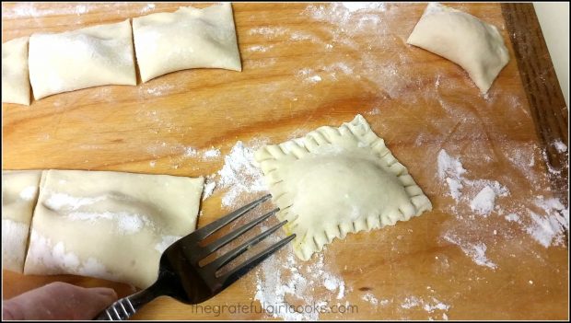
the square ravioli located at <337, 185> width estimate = 67 mm
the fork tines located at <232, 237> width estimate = 24 mm
